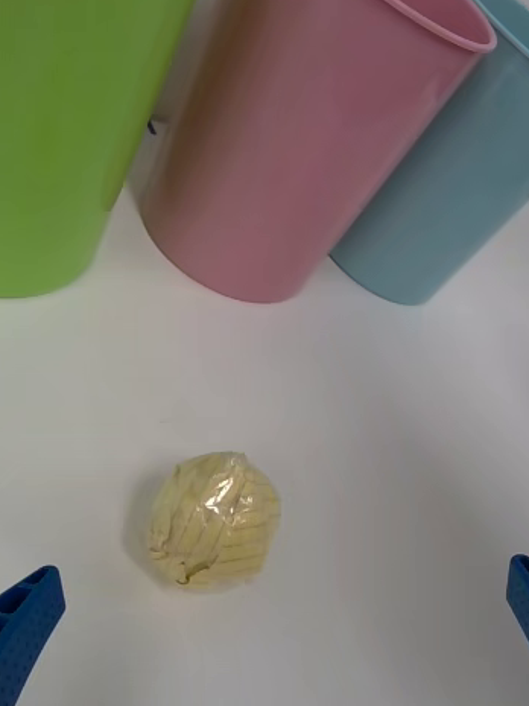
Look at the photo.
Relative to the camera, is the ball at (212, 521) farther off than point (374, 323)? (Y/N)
N.
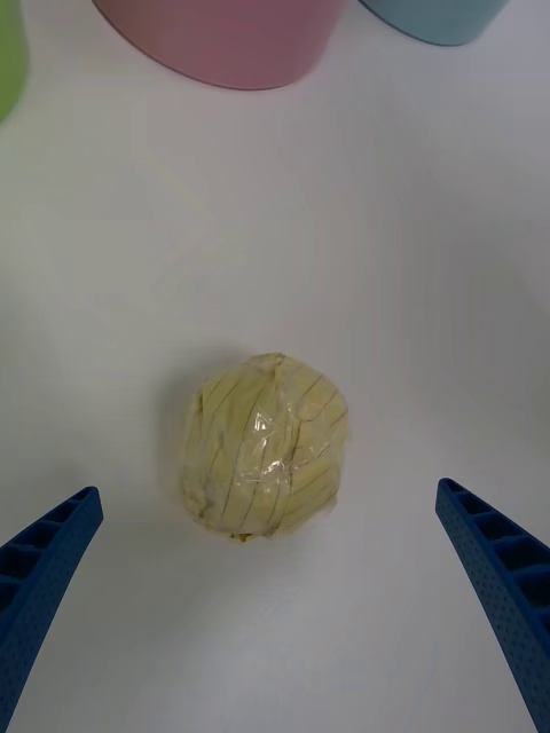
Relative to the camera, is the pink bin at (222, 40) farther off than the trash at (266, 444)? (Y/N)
Y.
